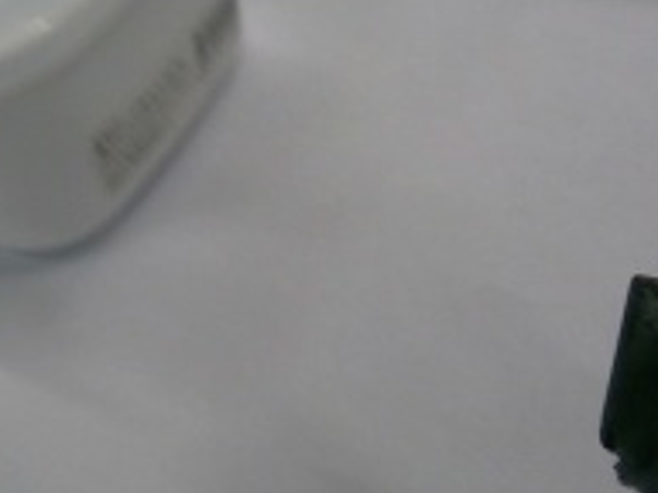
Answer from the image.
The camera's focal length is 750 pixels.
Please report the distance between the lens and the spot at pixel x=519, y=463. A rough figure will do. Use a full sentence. The camera sees the spot at pixel x=519, y=463 at a depth of 15 centimeters.
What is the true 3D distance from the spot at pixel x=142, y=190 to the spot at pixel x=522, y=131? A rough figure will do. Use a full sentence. The segment joining the spot at pixel x=142, y=190 and the spot at pixel x=522, y=131 has a length of 10 centimeters.
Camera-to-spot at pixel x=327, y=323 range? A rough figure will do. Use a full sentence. The spot at pixel x=327, y=323 sits 17 centimeters from the camera.
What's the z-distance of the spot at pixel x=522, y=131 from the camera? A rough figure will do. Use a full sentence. By my estimate, the spot at pixel x=522, y=131 is 20 centimeters from the camera.
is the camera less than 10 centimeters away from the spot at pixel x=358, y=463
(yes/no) no
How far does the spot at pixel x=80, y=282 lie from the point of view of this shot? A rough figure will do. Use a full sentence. The spot at pixel x=80, y=282 appears at a camera distance of 18 centimeters.
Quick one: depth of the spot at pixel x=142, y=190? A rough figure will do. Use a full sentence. In camera coordinates, the spot at pixel x=142, y=190 has a depth of 20 centimeters.
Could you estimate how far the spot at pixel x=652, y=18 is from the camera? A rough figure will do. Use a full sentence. The spot at pixel x=652, y=18 has a depth from the camera of 23 centimeters.
